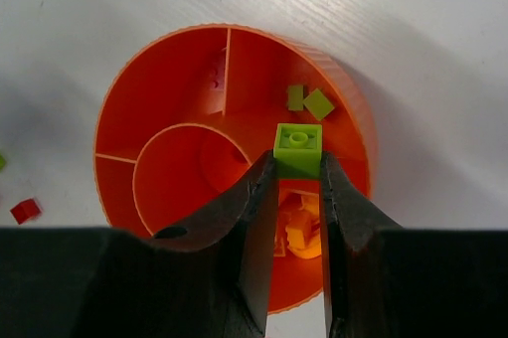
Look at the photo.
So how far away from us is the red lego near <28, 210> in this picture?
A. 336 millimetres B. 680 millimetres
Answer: A. 336 millimetres
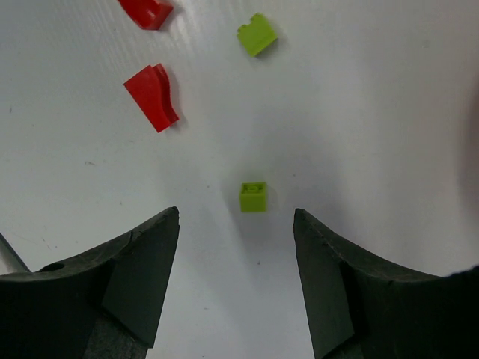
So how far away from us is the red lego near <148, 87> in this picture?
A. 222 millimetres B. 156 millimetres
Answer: B. 156 millimetres
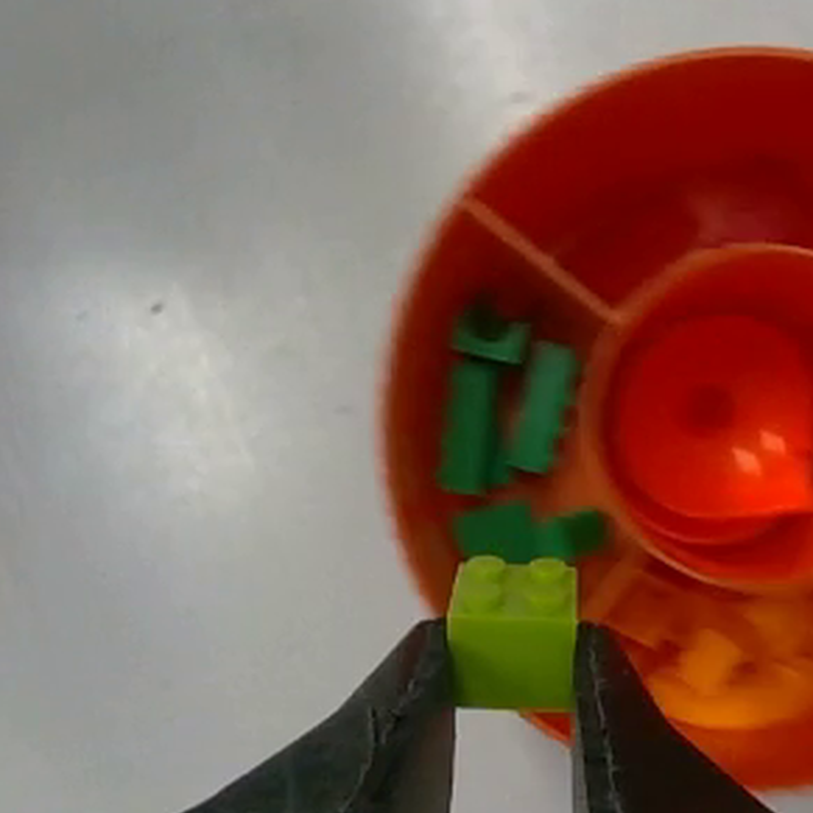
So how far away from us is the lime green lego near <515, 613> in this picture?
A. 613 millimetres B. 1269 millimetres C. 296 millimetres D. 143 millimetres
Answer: D. 143 millimetres
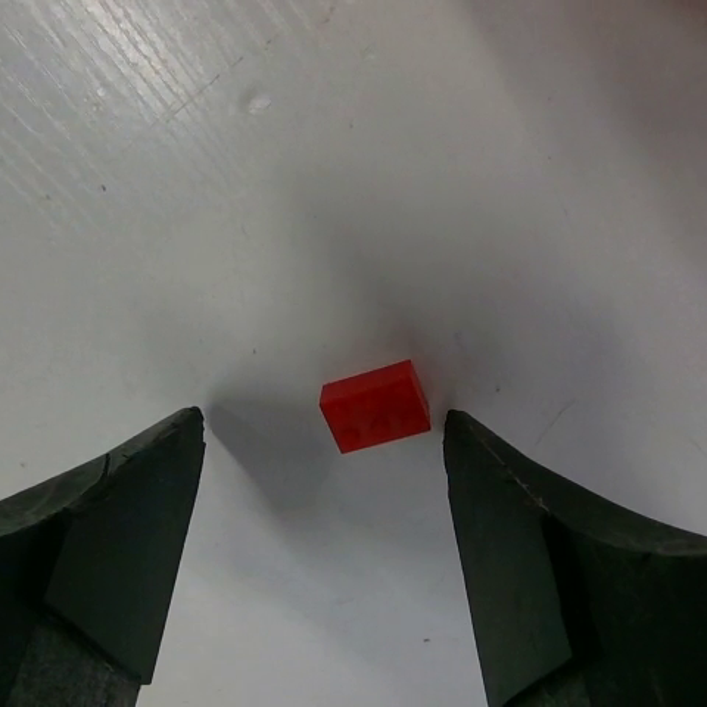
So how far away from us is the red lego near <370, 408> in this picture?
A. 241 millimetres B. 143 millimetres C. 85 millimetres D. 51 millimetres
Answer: B. 143 millimetres
